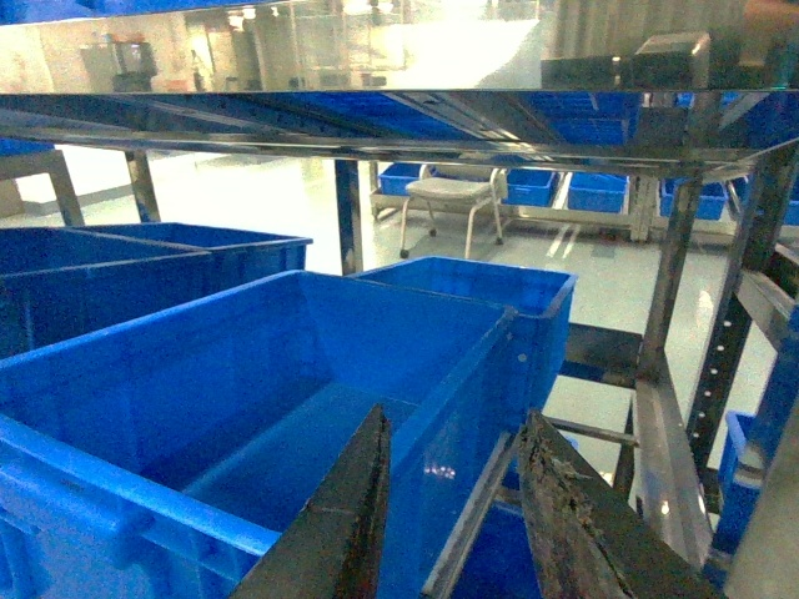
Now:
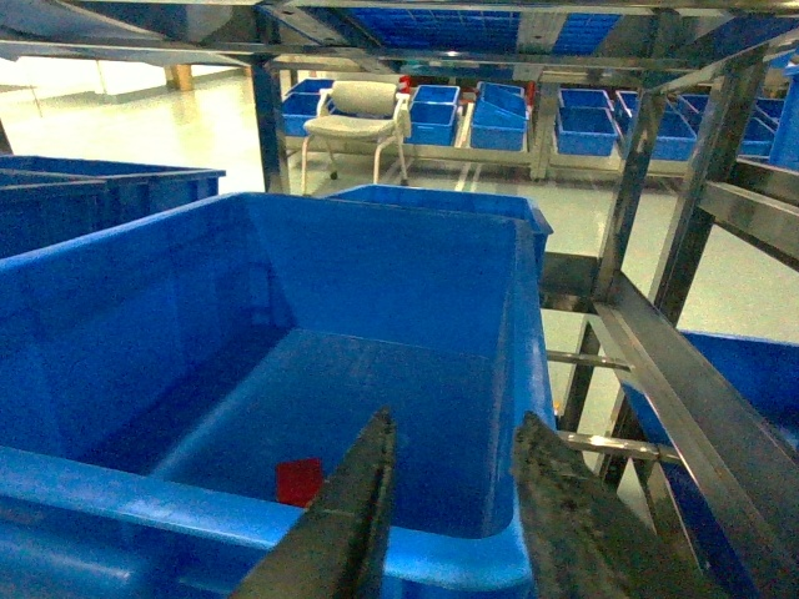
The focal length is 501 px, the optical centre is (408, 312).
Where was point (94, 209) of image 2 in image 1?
[200, 273]
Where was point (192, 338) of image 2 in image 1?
[245, 384]
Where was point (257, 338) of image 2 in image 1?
[300, 388]
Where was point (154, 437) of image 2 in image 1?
[201, 458]
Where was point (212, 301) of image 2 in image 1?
[264, 356]
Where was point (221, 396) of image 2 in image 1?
[258, 432]
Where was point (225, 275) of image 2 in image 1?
[277, 336]
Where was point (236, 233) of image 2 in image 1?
[289, 303]
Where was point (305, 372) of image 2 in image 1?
[328, 420]
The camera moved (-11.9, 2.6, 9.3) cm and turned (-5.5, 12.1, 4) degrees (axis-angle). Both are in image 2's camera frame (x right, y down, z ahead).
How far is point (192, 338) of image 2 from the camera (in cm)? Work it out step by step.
Same point in image 1: (245, 384)
Lens distortion: small
Without the rotation = (245, 384) rotated by (5.5, -12.1, -4) degrees = (124, 356)
Parallax in x = 124 - 192 = -68 px
Pixels from centre = 124 - 408 = -284 px
Depth = (focal length * move right - pixels from centre * move ahead) / parallax = (501 * (-11.9) - (-284) * 9.3) / (-68) = (-5961.9 - (-2641.2)) / (-68) = -3320.7 / (-68) = 48.8 cm
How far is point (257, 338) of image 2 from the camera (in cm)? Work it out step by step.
Same point in image 1: (300, 388)
Lens distortion: small
Without the rotation = (300, 388) rotated by (5.5, -12.1, -4) degrees = (188, 354)
Parallax in x = 188 - 257 = -69 px
Pixels from centre = 188 - 408 = -220 px
Depth = (focal length * move right - pixels from centre * move ahead) / parallax = (501 * (-11.9) - (-220) * 9.3) / (-69) = (-5961.9 - (-2046)) / (-69) = -3915.9 / (-69) = 56.8 cm
